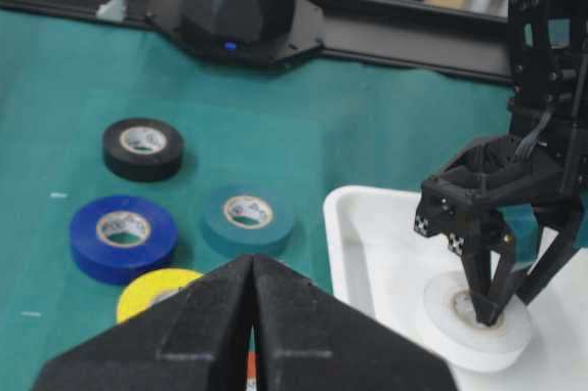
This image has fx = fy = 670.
How much is the width of the tape located at [124, 235], in millimetres? Roughly is fine. Leave out the unit.

72

How far is it from the tape located at [124, 235] over to the yellow roll located at [156, 286], in millimetres? Roughly is fine. Leave out the unit.

78

